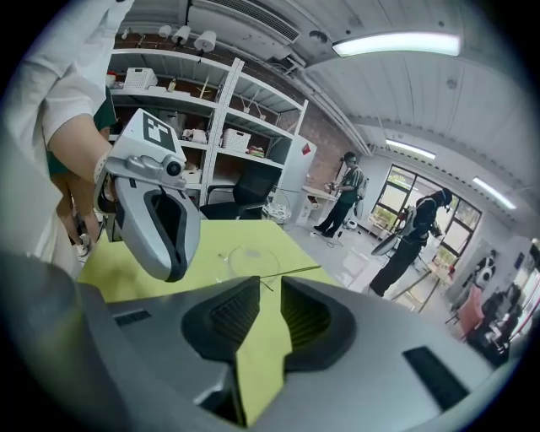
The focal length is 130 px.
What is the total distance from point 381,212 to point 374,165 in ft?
5.274

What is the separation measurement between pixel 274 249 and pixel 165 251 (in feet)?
1.104

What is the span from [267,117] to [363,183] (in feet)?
6.286

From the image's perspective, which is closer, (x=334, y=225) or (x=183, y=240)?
(x=183, y=240)

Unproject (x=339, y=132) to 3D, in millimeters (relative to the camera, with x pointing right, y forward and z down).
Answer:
(1815, 2732, -2097)

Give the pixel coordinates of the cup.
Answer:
[245, 260]

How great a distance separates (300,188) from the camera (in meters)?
2.099

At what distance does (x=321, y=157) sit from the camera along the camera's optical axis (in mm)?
2829

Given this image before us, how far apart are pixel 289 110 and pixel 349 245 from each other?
107.90 inches

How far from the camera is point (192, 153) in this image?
1.461 meters

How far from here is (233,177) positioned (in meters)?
1.881

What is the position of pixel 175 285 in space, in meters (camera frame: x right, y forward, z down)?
(-0.176, 0.187, 0.135)

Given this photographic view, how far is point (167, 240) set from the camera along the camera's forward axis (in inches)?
3.21

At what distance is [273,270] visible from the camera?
19.8 centimetres

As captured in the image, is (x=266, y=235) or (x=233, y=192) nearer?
(x=266, y=235)

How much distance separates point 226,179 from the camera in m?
1.694

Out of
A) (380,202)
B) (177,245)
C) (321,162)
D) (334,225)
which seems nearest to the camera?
(177,245)

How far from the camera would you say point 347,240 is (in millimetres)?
2596
